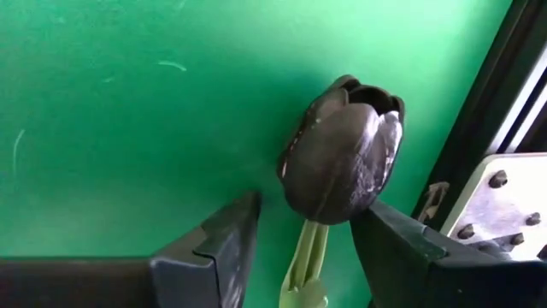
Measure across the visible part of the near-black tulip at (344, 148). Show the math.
Actual size: about 4.1 cm
Edge pixels: (306, 218), (378, 88)
Size in the image = sqrt((378 - 306)^2 + (218 - 88)^2) = 149 px
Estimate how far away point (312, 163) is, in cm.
7.2
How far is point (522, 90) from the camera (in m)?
0.103
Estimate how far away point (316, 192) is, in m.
0.073
